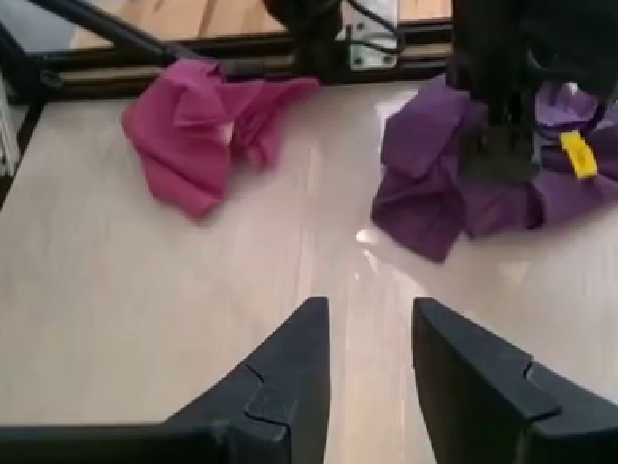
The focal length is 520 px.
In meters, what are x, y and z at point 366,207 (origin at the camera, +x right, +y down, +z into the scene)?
(0.057, -0.024, 0.505)

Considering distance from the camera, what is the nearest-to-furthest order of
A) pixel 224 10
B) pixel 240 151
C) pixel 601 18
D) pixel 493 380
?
pixel 493 380 < pixel 601 18 < pixel 240 151 < pixel 224 10

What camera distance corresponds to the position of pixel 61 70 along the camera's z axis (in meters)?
0.653

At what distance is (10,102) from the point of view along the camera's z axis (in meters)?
0.641

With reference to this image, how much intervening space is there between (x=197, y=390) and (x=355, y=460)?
0.484 feet

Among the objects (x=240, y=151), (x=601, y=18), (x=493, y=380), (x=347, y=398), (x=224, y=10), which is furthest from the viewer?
(x=224, y=10)

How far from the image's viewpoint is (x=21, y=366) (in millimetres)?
495

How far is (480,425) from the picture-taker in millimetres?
70

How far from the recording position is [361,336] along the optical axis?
445 mm

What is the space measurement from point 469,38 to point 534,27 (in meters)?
0.054

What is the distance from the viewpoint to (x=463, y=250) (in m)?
0.465

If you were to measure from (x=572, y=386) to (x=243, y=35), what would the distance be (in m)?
0.634

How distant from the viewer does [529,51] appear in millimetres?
314

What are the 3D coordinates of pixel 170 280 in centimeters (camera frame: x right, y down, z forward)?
(-13.5, 4.7, 50.7)

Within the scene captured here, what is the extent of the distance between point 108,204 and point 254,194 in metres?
0.166

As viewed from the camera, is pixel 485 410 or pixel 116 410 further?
pixel 116 410

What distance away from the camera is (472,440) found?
0.073 meters

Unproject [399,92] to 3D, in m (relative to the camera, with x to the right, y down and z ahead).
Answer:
(0.101, -0.154, 0.567)

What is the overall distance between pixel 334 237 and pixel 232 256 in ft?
0.332

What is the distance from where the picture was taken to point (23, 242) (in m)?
0.566

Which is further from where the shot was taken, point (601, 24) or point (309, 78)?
point (309, 78)

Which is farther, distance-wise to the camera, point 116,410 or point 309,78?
point 309,78

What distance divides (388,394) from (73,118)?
50.3 cm
